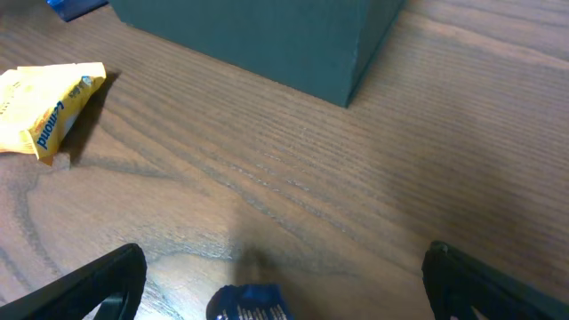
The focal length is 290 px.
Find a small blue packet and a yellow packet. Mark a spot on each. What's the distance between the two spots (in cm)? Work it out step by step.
Small blue packet: at (252, 301), depth ≈ 11.9 cm
Yellow packet: at (46, 92), depth ≈ 17.5 cm
Gap in the image plane ≈ 16.6 cm
Depth gap = 17.5 − 11.9 = 5.6 cm
Total distance = √(gap in the image plane² + depth gap²) = √(16.6² + 5.6²) = 17.5 cm
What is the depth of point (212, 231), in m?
0.154
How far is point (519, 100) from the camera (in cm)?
18.1
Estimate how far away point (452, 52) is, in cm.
20.4
